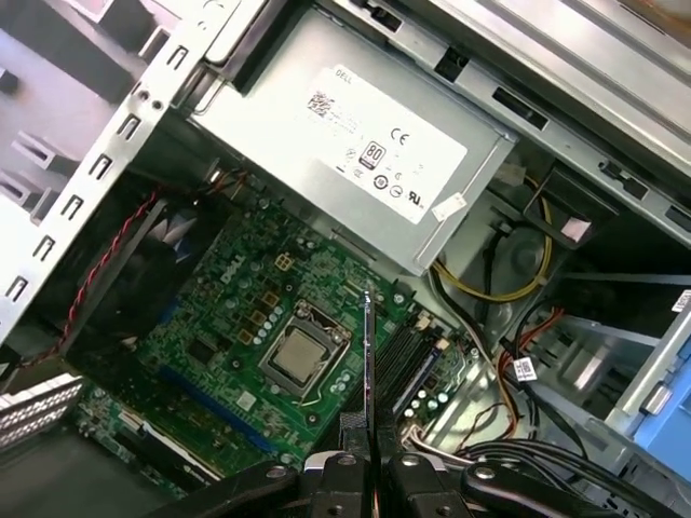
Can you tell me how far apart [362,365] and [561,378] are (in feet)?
0.525

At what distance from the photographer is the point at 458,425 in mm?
346

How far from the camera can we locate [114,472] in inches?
13.16

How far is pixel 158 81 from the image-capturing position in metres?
0.190

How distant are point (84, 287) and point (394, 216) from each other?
14.8cm

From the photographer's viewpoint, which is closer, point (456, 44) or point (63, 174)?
point (456, 44)

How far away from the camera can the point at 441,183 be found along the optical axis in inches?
7.80

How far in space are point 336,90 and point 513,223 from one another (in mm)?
208

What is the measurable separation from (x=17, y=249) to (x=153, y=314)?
17.9cm

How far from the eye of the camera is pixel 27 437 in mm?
304

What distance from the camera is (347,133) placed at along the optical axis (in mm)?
200

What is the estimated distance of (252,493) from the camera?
3.68 inches

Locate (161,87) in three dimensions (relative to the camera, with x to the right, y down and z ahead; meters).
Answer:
(-0.081, -0.078, 0.190)

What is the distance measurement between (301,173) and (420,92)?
0.067 m

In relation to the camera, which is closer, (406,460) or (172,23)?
(406,460)

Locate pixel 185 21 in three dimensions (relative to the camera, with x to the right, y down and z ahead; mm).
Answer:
(-71, -109, 190)

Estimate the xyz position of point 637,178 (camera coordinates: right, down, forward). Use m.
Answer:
(0.129, -0.037, 0.186)

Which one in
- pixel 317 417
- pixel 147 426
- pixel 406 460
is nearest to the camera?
pixel 406 460

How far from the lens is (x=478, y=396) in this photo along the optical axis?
1.126ft

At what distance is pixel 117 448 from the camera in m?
0.344

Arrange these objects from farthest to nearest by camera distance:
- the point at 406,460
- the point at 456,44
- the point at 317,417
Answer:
the point at 317,417
the point at 456,44
the point at 406,460

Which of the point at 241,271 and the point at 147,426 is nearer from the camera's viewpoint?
the point at 147,426

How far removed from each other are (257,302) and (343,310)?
2.73 inches
